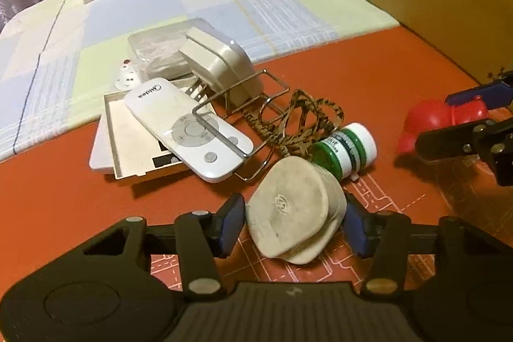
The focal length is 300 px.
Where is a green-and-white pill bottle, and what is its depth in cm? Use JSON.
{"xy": [348, 146], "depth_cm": 18.8}
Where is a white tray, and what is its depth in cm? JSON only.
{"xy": [115, 148], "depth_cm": 19.1}
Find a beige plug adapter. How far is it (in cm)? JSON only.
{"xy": [216, 63], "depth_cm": 20.6}
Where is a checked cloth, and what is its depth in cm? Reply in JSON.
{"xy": [261, 2], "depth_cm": 37.7}
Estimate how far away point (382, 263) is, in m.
0.071
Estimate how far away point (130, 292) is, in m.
0.053
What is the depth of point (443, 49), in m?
0.307
